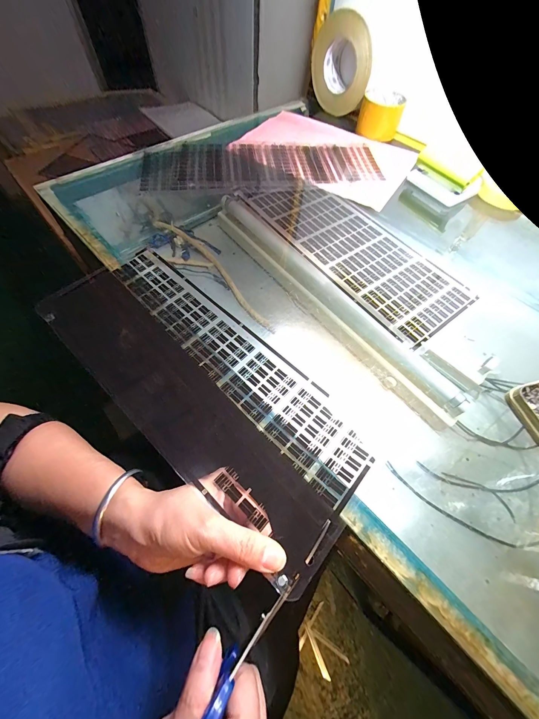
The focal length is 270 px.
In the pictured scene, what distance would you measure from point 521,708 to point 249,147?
71.3 cm

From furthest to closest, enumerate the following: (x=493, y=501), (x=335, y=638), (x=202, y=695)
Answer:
1. (x=335, y=638)
2. (x=493, y=501)
3. (x=202, y=695)

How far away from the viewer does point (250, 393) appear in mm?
260

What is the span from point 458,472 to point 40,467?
513 millimetres

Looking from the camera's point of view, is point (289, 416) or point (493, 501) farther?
point (493, 501)

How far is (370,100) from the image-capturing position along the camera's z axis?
1.672 feet

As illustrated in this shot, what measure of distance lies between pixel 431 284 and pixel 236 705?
17.11 inches

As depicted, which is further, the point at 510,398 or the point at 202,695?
the point at 510,398

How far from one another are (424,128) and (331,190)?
1.076 ft

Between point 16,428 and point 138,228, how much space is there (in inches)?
18.99

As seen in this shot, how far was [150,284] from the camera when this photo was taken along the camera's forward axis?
0.320m

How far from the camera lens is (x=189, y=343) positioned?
28.3cm

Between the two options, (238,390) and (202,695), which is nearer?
(202,695)

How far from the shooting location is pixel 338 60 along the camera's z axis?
1.771 feet

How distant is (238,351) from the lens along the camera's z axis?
0.925ft

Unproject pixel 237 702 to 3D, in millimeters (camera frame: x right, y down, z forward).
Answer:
(-21, 222, 172)

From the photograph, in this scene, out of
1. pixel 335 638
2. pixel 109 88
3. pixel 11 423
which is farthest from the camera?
pixel 109 88

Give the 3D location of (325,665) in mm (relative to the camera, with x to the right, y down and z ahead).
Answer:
(154, 833, 726)

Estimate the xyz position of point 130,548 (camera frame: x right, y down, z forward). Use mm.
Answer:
(-104, 141, 198)

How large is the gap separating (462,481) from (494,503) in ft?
0.150

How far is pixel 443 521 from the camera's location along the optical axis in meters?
0.363

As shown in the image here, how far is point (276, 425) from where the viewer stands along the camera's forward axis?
0.247 metres

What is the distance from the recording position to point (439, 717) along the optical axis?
681mm
